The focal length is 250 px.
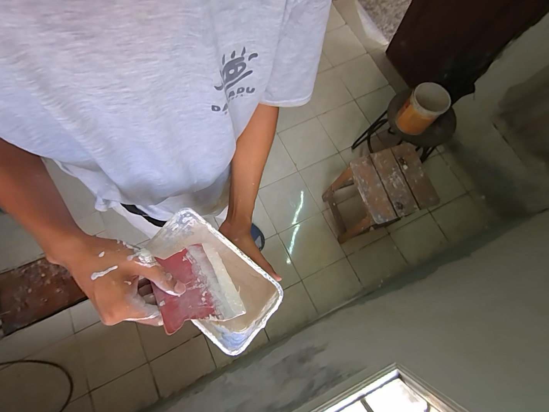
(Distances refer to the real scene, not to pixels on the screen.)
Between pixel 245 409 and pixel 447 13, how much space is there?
1876mm

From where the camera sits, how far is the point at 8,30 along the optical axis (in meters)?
0.156

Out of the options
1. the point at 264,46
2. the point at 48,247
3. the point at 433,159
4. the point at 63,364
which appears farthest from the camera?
the point at 433,159

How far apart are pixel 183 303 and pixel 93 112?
23.2cm

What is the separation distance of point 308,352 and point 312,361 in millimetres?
95

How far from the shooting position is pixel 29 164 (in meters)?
0.311

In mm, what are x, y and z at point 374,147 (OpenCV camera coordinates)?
(694, -404, 1746)

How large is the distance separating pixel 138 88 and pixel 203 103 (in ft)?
0.219

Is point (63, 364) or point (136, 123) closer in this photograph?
point (136, 123)

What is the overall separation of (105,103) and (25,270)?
1.924m

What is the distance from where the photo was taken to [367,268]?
151.8 cm

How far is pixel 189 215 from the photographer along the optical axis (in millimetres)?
396

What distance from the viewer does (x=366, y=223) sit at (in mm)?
1123

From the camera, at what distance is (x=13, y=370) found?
1.361m

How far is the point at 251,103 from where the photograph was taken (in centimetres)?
33.4

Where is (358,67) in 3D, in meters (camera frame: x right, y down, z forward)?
(0.656, -1.080, 1.953)

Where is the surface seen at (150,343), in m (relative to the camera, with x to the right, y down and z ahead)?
(-0.681, 0.759, 1.384)

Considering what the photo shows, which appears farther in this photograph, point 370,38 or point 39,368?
point 370,38

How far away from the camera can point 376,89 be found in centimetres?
186.1

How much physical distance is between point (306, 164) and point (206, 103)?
143.7 cm

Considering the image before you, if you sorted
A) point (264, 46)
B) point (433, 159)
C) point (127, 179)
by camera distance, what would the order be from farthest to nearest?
point (433, 159) → point (127, 179) → point (264, 46)

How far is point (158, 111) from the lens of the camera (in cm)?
24.9

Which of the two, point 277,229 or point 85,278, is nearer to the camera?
point 85,278
